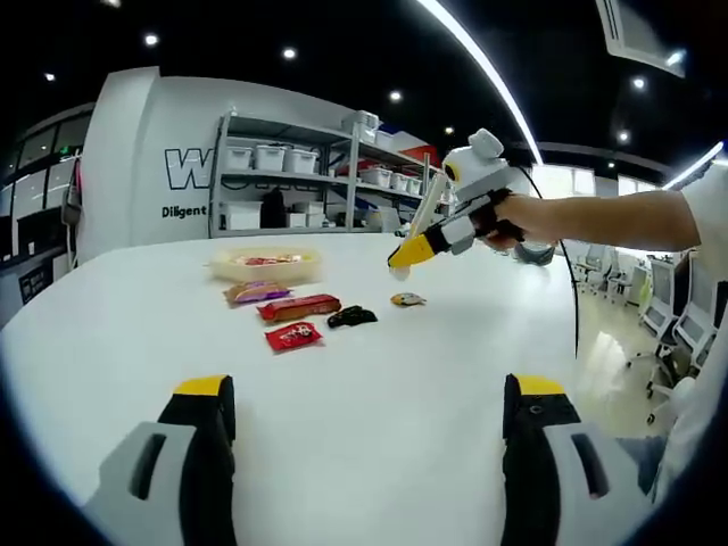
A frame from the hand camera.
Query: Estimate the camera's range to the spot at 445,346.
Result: around 20 cm
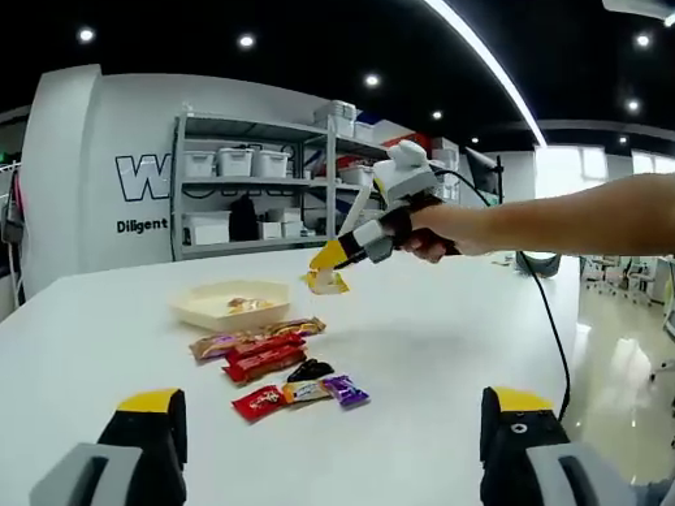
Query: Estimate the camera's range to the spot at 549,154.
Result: around 376 cm
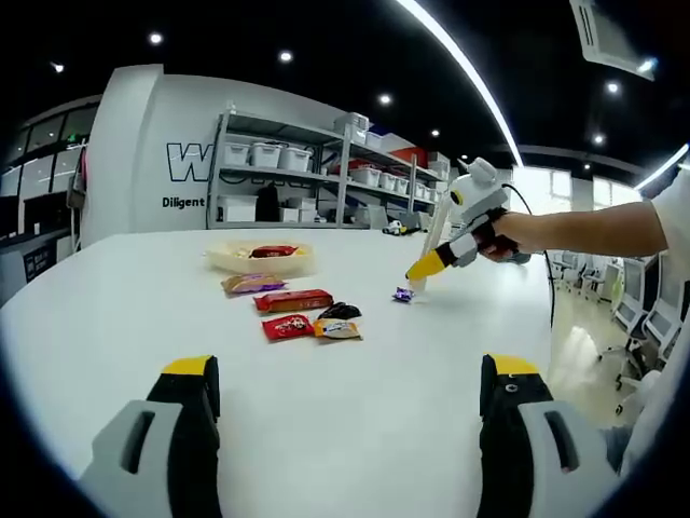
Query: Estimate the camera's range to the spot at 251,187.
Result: around 253 cm
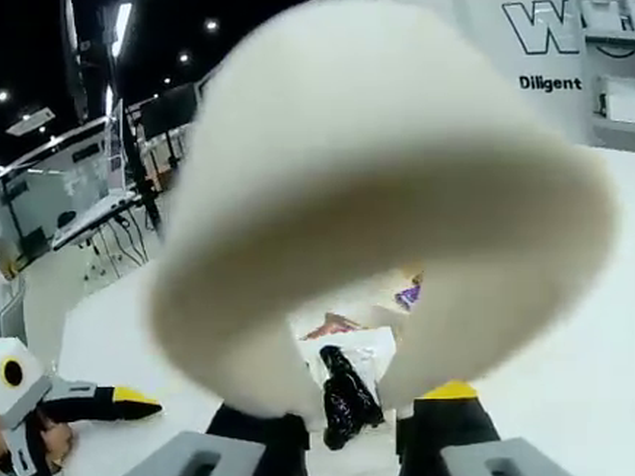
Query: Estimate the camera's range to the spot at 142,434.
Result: around 21 cm
